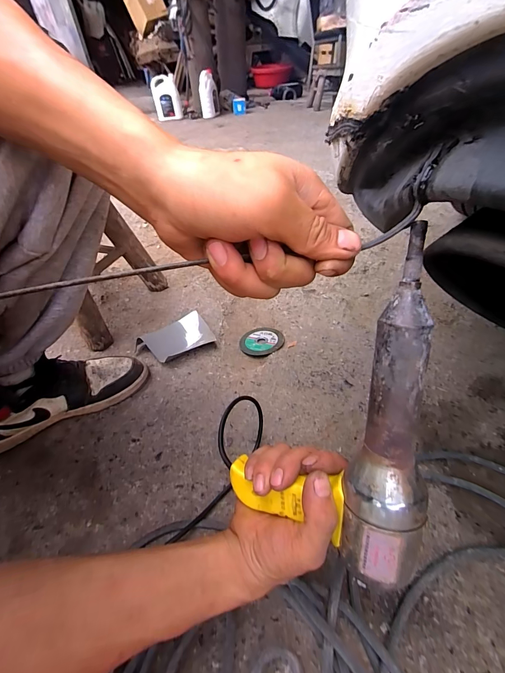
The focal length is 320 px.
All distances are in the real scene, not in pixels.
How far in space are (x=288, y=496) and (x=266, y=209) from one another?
0.710ft

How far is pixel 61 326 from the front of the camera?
1.291 feet

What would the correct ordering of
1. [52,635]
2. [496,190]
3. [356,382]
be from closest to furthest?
[496,190]
[52,635]
[356,382]

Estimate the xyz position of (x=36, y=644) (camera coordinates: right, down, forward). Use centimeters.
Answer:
(-12.9, 18.4, 18.9)

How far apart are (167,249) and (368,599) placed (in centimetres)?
92.5

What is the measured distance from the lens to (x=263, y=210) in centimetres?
15.5

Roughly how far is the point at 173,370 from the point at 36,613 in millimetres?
389

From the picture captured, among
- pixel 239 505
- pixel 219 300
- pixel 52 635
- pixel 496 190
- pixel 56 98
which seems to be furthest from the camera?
pixel 219 300

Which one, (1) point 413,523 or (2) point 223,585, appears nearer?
(1) point 413,523

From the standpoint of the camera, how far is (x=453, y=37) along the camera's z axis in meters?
0.12

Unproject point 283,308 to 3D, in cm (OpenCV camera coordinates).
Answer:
(6.7, -6.0, 68.8)

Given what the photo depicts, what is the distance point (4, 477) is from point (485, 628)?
593 millimetres

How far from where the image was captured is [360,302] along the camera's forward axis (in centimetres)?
69.9

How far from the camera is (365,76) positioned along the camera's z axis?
17.3cm

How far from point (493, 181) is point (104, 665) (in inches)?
13.79

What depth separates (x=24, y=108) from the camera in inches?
6.92

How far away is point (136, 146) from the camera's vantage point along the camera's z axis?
16.1 cm

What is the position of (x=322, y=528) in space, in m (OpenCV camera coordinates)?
(0.048, 0.133, 0.220)

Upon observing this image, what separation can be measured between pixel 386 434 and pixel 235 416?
0.32m

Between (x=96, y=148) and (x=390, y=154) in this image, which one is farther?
(x=390, y=154)

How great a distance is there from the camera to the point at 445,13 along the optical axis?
0.12 metres

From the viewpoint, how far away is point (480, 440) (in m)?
0.43

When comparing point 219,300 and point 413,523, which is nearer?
point 413,523
